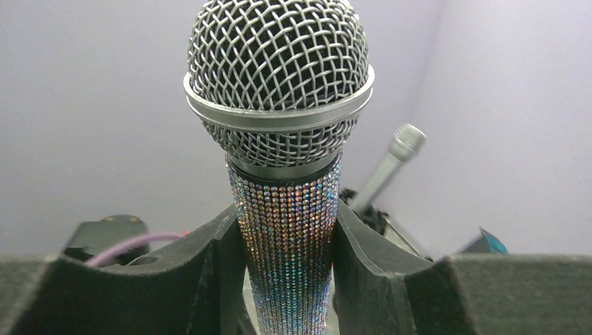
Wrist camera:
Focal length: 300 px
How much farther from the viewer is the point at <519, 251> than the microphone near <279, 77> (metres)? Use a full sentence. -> The depth of the point at <519, 251> minus the depth of the microphone near <279, 77> comes out to 0.570 metres.
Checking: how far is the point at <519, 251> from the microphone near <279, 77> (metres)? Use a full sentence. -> The Euclidean distance from the point at <519, 251> to the microphone near <279, 77> measures 0.762 metres.
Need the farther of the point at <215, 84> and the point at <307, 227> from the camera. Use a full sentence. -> Out of the point at <215, 84> and the point at <307, 227>, the one further from the camera is the point at <307, 227>.
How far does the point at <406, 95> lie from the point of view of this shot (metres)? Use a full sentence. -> In this image, the depth of the point at <406, 95> is roughly 0.798 metres.
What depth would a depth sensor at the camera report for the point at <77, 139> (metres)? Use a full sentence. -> The camera is separated from the point at <77, 139> by 0.506 metres.
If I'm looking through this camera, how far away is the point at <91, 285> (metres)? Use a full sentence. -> The distance from the camera to the point at <91, 285> is 0.043 metres.
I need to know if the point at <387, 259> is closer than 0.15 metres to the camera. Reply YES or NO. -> YES
